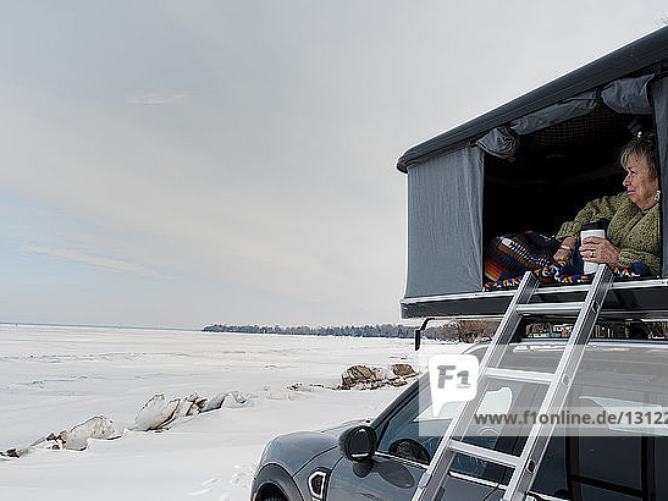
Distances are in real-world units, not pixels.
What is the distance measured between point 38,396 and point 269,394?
5.56 metres

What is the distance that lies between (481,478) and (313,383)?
14956 mm

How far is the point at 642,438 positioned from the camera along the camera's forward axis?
77.0 inches

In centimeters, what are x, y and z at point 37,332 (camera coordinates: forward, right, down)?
(7421, -3806, 1058)

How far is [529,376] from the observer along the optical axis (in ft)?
7.73

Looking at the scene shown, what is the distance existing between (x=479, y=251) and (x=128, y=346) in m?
42.5

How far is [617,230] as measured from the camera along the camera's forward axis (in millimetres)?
2811

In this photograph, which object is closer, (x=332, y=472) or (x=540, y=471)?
(x=540, y=471)

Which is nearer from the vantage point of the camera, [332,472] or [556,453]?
[556,453]

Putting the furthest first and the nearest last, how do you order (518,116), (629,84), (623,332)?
1. (623,332)
2. (518,116)
3. (629,84)

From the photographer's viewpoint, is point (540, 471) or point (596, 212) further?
point (596, 212)

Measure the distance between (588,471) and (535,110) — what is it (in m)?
1.71

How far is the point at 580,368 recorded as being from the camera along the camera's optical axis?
91.2 inches

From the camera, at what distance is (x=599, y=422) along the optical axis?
215 centimetres

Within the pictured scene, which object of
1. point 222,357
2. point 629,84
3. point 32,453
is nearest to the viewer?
point 629,84

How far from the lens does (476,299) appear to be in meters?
3.16

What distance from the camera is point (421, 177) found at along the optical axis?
144 inches

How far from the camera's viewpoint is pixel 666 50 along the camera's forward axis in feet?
7.39

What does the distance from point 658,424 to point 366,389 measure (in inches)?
516

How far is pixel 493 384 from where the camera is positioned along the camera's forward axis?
2.62 m

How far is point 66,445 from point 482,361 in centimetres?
723

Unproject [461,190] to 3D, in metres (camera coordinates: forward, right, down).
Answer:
(3.37, 0.75, -0.36)

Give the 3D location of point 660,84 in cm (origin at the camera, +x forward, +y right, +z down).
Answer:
(234, 135, -68)
